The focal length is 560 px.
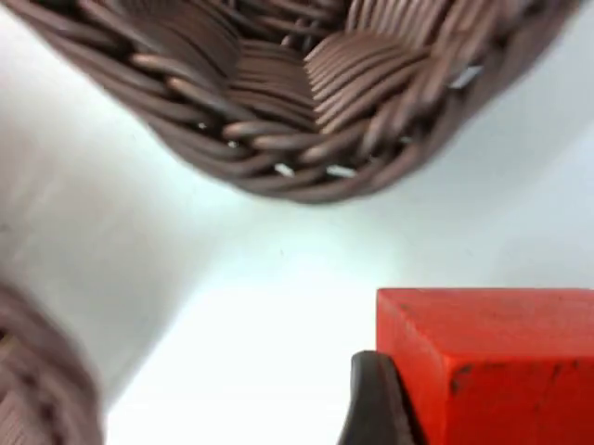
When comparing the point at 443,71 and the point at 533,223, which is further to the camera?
the point at 533,223

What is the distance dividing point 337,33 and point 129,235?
0.09 metres

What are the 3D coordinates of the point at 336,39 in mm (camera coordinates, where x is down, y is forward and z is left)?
(-53, 151, -11)

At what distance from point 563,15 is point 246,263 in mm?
113

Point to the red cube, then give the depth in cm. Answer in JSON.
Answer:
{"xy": [501, 362], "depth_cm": 7.8}

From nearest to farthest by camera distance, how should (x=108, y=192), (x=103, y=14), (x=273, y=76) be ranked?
1. (x=103, y=14)
2. (x=273, y=76)
3. (x=108, y=192)

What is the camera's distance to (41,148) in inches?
6.84

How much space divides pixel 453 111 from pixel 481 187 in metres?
0.08

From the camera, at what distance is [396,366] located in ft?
0.35

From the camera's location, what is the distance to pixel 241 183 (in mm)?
113

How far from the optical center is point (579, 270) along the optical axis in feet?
0.63

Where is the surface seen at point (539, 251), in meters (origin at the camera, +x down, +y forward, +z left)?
(0.004, 0.190, -0.081)

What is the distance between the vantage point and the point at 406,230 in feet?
0.61

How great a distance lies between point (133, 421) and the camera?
0.19 meters

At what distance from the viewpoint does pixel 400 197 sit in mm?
183

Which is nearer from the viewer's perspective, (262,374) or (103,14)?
(103,14)

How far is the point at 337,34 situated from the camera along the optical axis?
15.5 cm

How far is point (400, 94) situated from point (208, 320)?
105 millimetres
